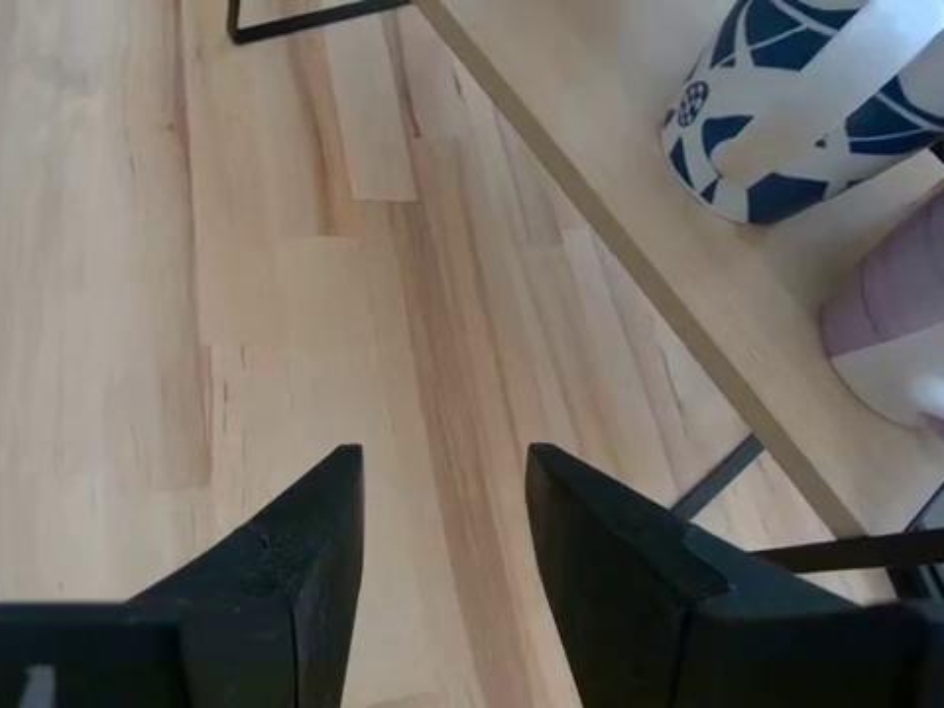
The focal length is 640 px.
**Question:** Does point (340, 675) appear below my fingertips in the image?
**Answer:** yes

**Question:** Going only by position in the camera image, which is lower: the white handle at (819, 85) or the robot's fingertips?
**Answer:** the robot's fingertips

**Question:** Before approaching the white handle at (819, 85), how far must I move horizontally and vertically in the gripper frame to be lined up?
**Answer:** 4.1 inches right; 2.6 inches up

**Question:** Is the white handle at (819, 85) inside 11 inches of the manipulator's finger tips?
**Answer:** yes

